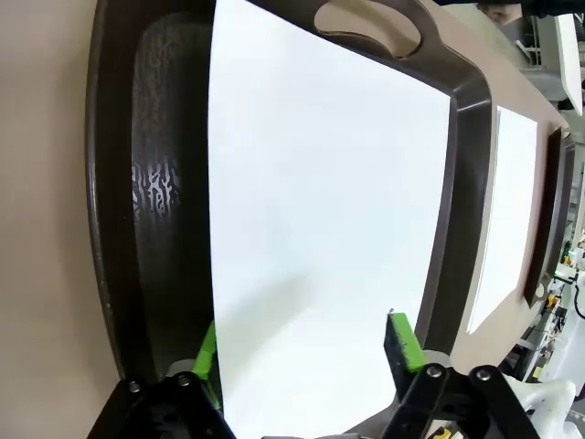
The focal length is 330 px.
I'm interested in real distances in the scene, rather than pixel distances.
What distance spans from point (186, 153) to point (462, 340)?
425mm

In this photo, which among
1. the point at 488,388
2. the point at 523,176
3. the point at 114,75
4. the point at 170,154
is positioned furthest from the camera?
the point at 523,176

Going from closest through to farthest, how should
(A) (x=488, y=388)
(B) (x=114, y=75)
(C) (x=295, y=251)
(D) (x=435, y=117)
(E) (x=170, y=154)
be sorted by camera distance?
1. (A) (x=488, y=388)
2. (B) (x=114, y=75)
3. (E) (x=170, y=154)
4. (C) (x=295, y=251)
5. (D) (x=435, y=117)

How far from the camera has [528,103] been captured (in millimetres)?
391

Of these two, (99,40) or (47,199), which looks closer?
(99,40)

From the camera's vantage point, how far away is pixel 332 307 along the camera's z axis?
0.204 m

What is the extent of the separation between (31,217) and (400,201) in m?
0.220

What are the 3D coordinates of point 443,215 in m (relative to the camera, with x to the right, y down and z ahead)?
(0.134, -0.006, 0.268)

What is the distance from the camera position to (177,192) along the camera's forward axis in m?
0.139

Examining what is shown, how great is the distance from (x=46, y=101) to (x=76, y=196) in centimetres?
4.2

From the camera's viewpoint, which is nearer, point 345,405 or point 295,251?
point 295,251

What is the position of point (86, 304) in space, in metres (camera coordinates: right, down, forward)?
(-0.093, 0.037, 0.127)

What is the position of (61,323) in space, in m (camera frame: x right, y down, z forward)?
(-0.105, 0.046, 0.121)

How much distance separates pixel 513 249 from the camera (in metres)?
0.444

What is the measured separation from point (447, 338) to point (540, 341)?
8.062ft

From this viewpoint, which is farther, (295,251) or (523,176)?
(523,176)

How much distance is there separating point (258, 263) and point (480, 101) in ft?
0.763

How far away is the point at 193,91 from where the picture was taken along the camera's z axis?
0.133 m

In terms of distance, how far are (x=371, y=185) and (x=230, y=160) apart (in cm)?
9.8

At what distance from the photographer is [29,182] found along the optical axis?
4.06 inches

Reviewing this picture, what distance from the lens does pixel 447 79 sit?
22.4 centimetres

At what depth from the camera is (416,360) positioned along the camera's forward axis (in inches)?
4.13

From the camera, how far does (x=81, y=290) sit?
0.125 meters
